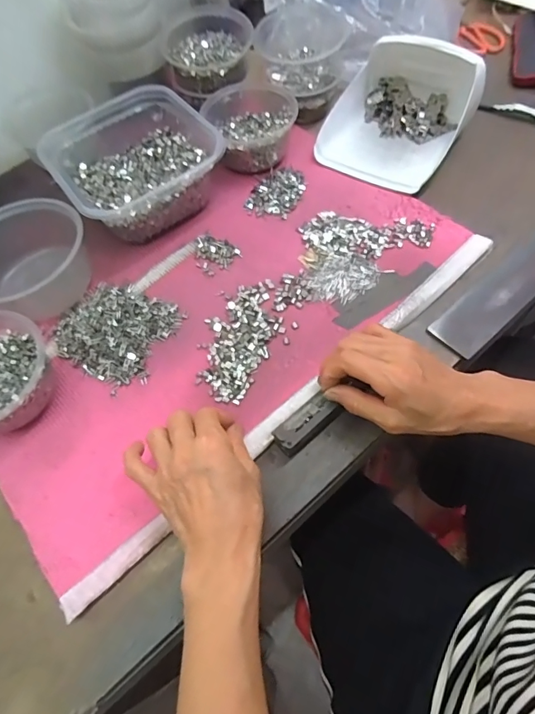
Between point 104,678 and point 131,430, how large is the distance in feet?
0.624

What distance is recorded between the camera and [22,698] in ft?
1.055

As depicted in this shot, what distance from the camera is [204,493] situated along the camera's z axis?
302mm

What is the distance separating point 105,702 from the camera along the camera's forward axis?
321 mm

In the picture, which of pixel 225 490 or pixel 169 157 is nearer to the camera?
pixel 225 490

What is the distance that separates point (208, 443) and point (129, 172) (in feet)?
1.284

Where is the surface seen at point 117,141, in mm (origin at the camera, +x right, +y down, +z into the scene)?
(-189, -271, 550)

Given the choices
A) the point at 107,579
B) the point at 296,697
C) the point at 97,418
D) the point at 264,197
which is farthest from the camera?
the point at 296,697

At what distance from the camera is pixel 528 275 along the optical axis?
1.469ft

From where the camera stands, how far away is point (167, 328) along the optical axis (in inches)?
17.61

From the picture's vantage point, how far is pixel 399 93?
0.565m

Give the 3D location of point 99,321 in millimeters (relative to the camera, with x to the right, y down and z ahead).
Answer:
(-172, -36, 445)

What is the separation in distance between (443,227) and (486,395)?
0.742 ft

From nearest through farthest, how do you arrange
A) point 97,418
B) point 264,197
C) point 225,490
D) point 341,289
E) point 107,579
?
point 225,490
point 107,579
point 97,418
point 341,289
point 264,197

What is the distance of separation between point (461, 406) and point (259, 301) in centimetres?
22.0

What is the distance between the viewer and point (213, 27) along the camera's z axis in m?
0.569

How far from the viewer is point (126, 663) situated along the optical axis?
0.328 m

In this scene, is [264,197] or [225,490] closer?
[225,490]

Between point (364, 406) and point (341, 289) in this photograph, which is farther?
point (341, 289)

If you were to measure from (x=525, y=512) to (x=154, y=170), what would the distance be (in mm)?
731

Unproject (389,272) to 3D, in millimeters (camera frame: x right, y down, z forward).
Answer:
(129, -89, 461)

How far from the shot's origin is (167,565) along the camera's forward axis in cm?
35.3

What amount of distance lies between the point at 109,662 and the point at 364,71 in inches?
27.22
